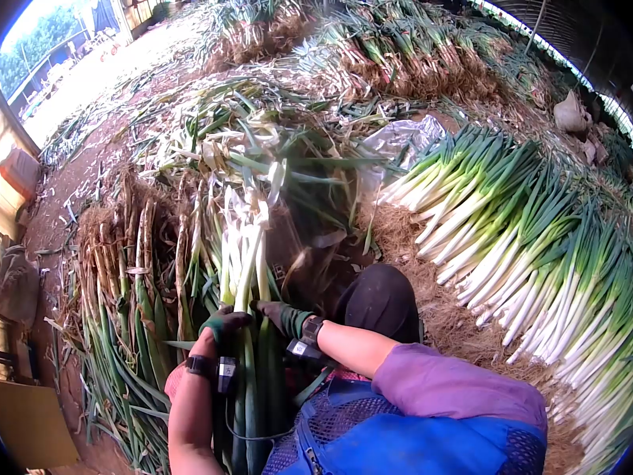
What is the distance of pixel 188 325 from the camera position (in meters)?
0.592

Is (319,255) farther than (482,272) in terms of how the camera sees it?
Yes

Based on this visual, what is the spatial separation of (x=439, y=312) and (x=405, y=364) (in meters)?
0.594

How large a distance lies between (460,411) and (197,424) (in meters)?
0.355

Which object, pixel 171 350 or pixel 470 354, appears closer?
pixel 171 350

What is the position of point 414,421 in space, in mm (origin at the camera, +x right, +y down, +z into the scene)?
(101, 188, 182)

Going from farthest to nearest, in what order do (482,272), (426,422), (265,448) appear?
(482,272) → (265,448) → (426,422)

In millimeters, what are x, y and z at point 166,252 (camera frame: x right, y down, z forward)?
(-491, 46, 686)

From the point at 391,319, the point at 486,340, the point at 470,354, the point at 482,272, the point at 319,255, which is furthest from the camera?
the point at 319,255

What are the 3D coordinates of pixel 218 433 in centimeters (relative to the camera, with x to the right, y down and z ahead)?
(-17.3, 34.2, 29.8)

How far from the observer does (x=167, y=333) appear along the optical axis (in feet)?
1.826

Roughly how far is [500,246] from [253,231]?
2.922 feet

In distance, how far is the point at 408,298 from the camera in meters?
0.478

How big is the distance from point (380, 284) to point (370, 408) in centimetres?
27.1

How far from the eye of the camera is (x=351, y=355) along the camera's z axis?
0.397m

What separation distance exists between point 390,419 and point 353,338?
0.694ft

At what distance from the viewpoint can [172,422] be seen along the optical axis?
243 mm

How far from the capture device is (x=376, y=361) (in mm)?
365

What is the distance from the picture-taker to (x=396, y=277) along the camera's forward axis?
1.619 feet

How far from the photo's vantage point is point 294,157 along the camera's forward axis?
100.1 centimetres

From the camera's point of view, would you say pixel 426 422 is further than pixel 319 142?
No

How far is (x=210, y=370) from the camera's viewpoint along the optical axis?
0.344 m

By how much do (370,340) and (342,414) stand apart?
16.6cm
